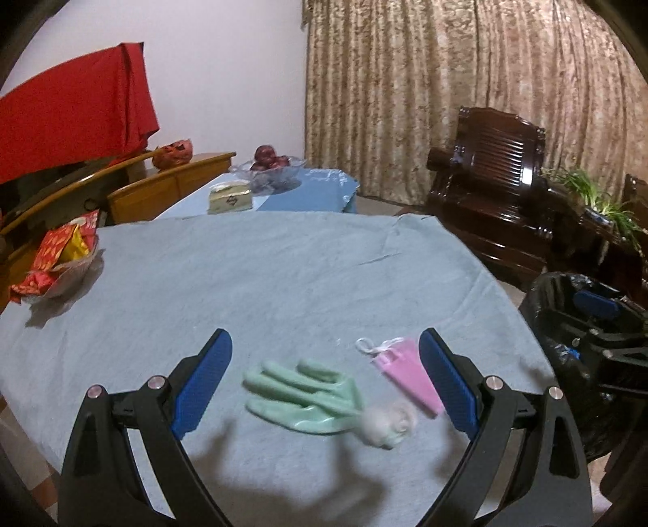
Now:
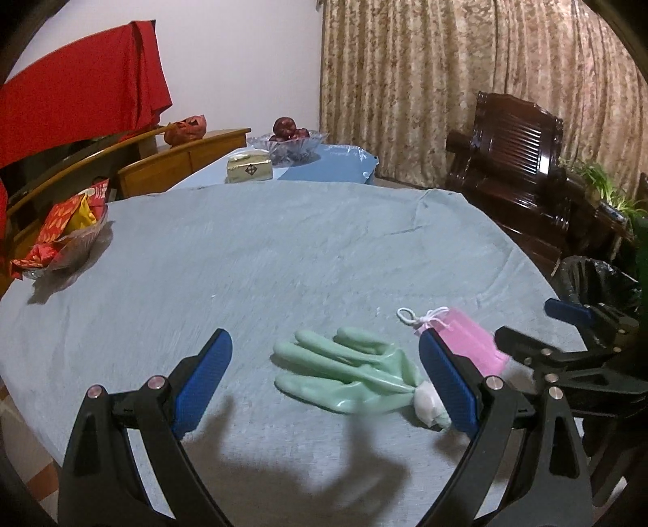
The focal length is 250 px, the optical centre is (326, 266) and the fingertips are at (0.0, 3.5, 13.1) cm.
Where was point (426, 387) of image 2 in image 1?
[373, 410]
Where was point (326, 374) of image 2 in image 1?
[287, 399]
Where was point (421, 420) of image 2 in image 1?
[369, 440]
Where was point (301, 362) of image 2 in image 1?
[266, 388]
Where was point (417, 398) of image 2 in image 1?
[364, 421]
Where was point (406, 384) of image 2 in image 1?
[354, 408]
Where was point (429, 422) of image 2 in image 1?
[377, 442]
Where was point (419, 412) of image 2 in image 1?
[367, 432]
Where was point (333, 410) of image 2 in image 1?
[292, 428]
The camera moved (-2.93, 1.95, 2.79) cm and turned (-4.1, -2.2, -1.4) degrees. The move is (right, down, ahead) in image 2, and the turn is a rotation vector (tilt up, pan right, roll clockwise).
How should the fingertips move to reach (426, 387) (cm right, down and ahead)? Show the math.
Match in image 1: (373, 410)
Lens distortion: too large to triangulate
Estimated depth ≈ 15.1 cm
Right of the camera ≈ 7.1 cm
Down from the camera ≈ 8.6 cm
Offset = (right, down, depth) - fingertips = (7.1, 8.6, 15.1) - (0.0, 3.5, 13.1) = (7.1, 5.1, 2.0) cm
If I closed now, would that point be between the fingertips? no
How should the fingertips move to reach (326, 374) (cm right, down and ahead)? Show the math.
Match in image 1: (287, 399)
Lens distortion: too large to triangulate
Estimated depth ≈ 17.9 cm
Right of the camera ≈ 0.0 cm
Down from the camera ≈ 8.3 cm
Offset = (right, down, depth) - fingertips = (0.0, 8.3, 17.9) - (0.0, 3.5, 13.1) = (0.0, 4.8, 4.8) cm
If I closed now, would that point be between the fingertips? no
